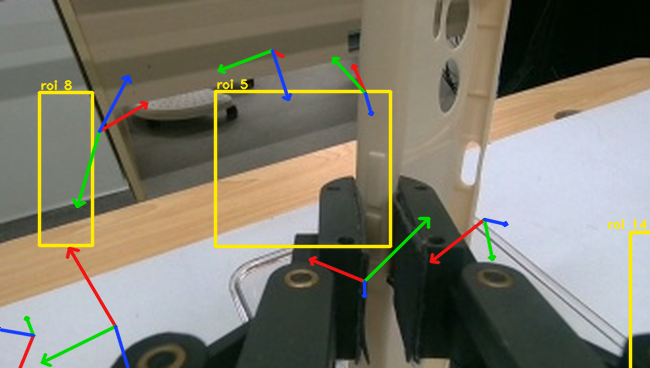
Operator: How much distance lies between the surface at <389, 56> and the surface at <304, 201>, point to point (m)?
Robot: 0.257
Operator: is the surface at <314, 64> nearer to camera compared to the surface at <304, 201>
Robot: No.
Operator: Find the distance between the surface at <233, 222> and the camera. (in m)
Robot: 0.322
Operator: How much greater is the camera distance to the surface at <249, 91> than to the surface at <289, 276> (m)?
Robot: 2.009
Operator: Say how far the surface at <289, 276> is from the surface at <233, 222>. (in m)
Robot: 0.258
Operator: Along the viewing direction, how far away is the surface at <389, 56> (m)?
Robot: 0.086
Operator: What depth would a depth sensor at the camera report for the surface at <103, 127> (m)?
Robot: 1.200
